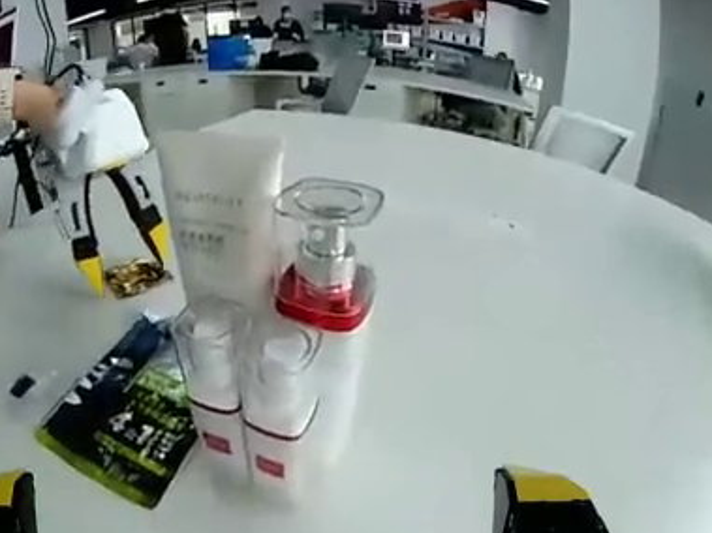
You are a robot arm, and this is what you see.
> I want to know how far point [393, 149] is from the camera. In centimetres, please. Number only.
82.2
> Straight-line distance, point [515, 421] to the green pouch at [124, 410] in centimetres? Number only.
28.3
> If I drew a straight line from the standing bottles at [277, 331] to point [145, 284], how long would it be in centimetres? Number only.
27.4
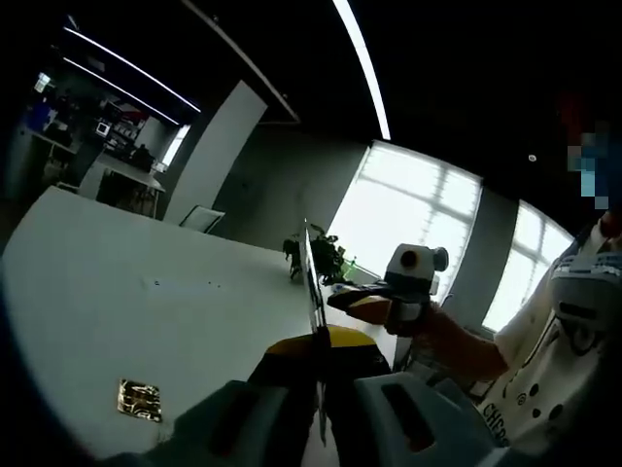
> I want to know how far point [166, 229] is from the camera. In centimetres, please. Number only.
79.5
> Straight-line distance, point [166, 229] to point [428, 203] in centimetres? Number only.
271.4
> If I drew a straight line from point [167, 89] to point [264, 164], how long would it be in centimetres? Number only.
319.7
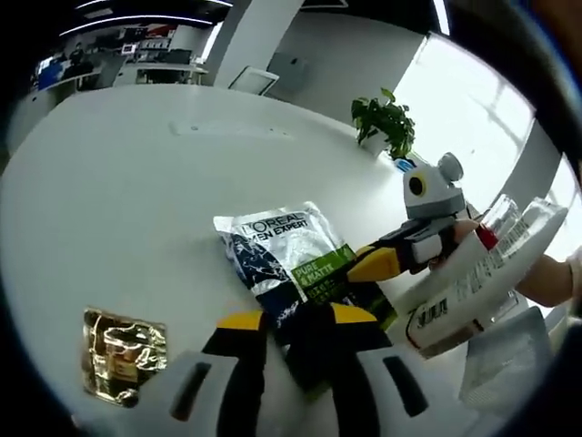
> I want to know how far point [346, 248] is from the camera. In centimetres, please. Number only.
18.2
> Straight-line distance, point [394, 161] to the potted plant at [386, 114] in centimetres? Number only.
46.7
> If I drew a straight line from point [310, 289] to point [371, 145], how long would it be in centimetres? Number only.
86.3
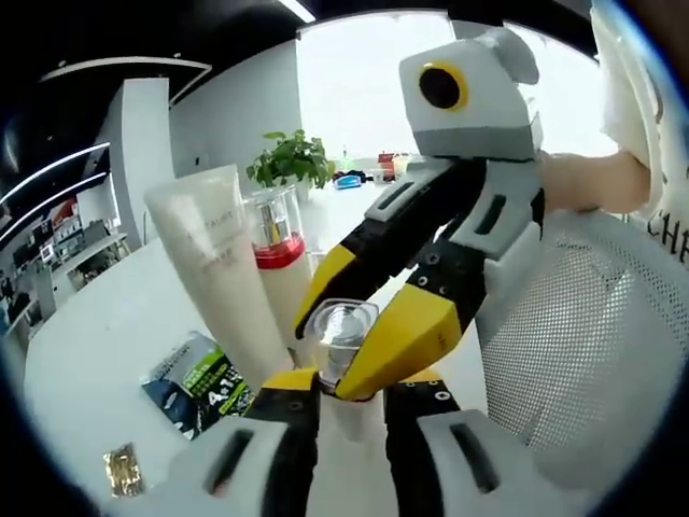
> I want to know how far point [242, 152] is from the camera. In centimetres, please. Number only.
237.4
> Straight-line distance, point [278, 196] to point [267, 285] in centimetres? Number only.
5.9
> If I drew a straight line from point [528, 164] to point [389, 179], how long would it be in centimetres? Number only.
128.4
